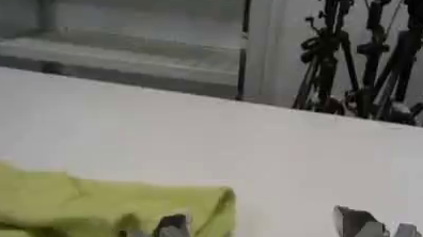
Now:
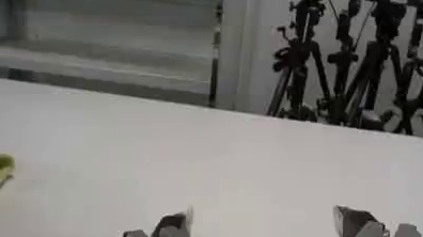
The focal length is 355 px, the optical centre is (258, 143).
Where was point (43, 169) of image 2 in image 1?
[82, 164]
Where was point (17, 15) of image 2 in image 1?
[48, 8]
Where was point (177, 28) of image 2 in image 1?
[204, 19]
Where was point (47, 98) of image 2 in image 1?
[81, 92]
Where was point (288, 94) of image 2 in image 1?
[316, 86]
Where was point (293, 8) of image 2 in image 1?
out of view
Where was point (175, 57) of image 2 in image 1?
[201, 48]
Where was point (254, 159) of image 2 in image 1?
[290, 155]
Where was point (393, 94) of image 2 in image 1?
out of view
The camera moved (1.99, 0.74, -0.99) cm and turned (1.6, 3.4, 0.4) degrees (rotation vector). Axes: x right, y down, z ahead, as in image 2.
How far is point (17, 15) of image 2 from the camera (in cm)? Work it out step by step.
Same point in image 1: (48, 8)
Lens distortion: small
With the camera's turn undone = (48, 8) rotated by (-1.6, -3.4, -0.4) degrees = (20, 16)
Parallax in x = 20 - 17 = 3 px, too small to triangulate
Estimated depth: about 144.3 cm
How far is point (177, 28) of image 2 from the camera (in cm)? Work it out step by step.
Same point in image 1: (204, 19)
Lens distortion: small
With the camera's turn undone = (204, 19) rotated by (-1.6, -3.4, -0.4) degrees = (182, 29)
Parallax in x = 182 - 177 = 5 px, too small to triangulate
Estimated depth: about 141.7 cm
